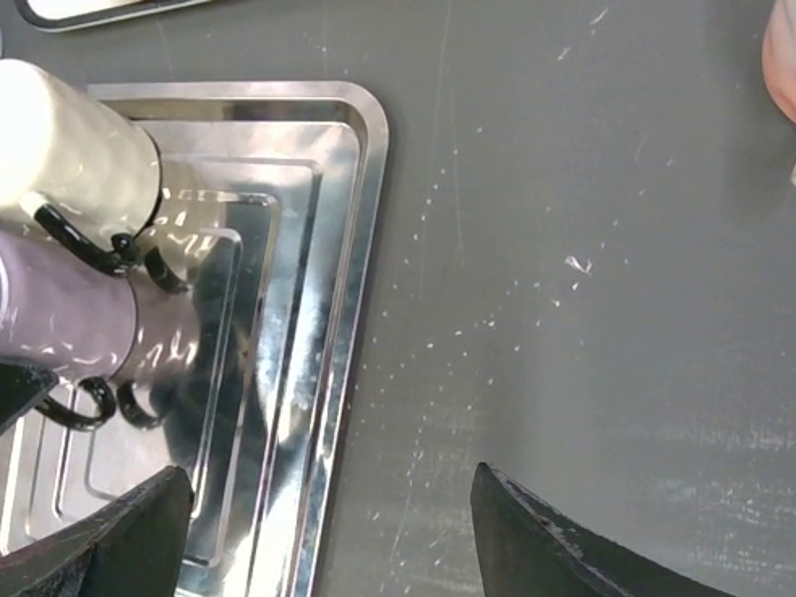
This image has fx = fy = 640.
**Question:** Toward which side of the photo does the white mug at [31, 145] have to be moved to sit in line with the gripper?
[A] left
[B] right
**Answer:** B

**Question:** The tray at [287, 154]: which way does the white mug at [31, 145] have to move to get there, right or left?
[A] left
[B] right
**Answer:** B

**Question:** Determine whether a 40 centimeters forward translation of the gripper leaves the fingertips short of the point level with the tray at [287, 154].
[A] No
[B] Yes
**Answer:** A

